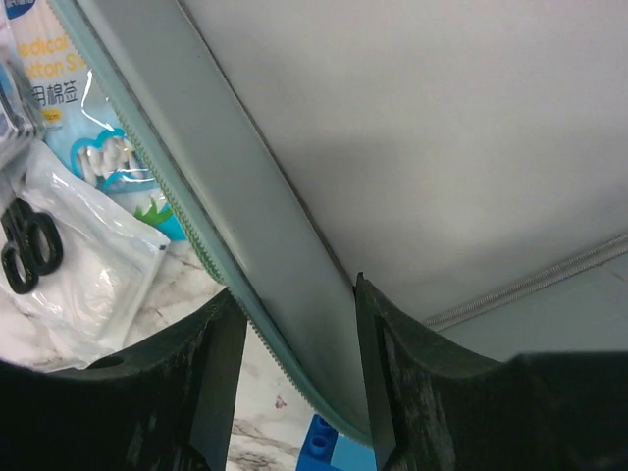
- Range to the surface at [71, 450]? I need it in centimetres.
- Depth: 4.9cm.
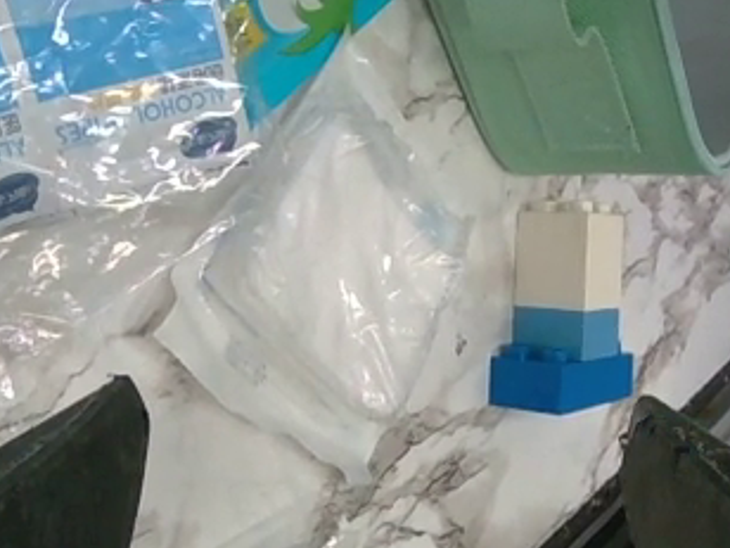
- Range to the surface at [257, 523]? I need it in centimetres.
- Depth: 26.8cm.
